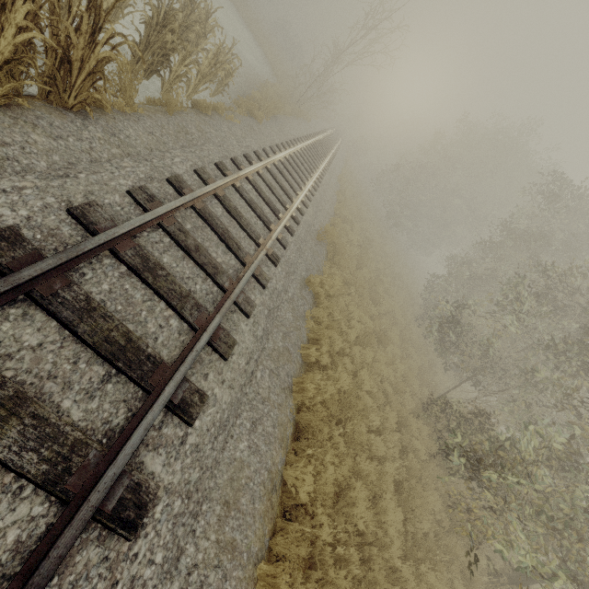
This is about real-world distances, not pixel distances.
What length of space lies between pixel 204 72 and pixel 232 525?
10.5 metres

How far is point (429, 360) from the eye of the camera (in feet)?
50.6

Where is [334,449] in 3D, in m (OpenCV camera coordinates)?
(0.79, 3.05, 5.79)

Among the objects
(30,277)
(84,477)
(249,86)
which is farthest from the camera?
(249,86)

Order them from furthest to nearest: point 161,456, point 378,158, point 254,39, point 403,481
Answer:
point 378,158 → point 254,39 → point 403,481 → point 161,456

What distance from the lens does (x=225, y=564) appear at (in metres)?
2.85

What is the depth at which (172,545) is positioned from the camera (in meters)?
2.53

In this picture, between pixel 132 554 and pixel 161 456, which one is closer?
pixel 132 554

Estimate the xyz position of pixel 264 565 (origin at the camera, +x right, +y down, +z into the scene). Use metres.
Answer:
(-0.33, 2.96, 3.22)

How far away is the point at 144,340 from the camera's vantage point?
3.18 metres

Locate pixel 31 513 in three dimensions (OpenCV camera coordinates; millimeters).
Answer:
(-1736, 1451, 1946)

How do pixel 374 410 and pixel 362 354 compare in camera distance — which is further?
pixel 362 354

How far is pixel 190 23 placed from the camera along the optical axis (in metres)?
8.20

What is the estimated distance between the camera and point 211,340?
386 cm

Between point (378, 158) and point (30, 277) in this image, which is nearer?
point (30, 277)

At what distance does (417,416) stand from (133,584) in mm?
9799

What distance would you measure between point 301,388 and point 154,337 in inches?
113

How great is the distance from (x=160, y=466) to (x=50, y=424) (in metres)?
0.98

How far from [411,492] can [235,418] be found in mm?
5270

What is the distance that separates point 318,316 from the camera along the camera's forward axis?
24.4 ft

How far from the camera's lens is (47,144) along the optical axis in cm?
360

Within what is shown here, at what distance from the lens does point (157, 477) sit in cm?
263
